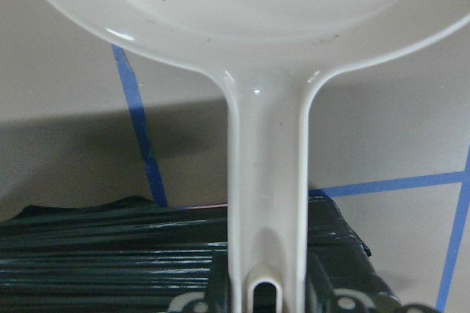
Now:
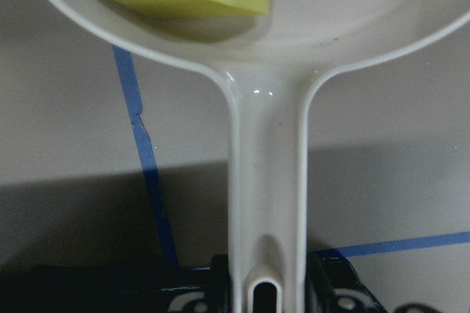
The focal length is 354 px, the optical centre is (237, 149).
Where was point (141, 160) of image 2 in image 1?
[126, 98]
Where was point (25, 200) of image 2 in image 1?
[11, 139]
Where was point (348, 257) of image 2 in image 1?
[333, 197]
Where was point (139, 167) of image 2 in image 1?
[125, 106]
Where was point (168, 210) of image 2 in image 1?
[156, 150]
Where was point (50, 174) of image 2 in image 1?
[35, 112]
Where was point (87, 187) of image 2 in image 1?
[74, 126]
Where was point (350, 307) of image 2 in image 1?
on the gripper
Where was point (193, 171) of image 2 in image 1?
[179, 110]
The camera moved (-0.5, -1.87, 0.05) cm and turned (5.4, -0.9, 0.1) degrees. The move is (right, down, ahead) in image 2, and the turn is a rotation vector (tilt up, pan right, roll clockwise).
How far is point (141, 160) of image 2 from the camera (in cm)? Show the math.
Same point in image 1: (126, 98)
Lens distortion: small
Without the rotation = (126, 98) rotated by (-5.4, 0.9, -0.1) degrees = (133, 132)
Disparity in y = 132 - 160 = -28 px
Pixels from centre = 132 - 149 = -17 px
Depth = (focal length · move down - pixels from centre · move ahead) / disparity = (354 · (-1.87) - (-17) · 0.05) / (-28) = (-661.98 - (-0.85)) / (-28) = -661.13 / (-28) = 23.6 cm
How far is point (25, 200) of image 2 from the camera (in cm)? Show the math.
Same point in image 1: (11, 139)
Lens distortion: small
Without the rotation = (11, 139) rotated by (-5.4, 0.9, -0.1) degrees = (18, 173)
Disparity in y = 173 - 200 = -27 px
Pixels from centre = 173 - 149 = 24 px
Depth = (focal length · move down - pixels from centre · move ahead) / disparity = (354 · (-1.87) - 24 · 0.05) / (-27) = (-661.98 - 1.2) / (-27) = -663.18 / (-27) = 24.6 cm
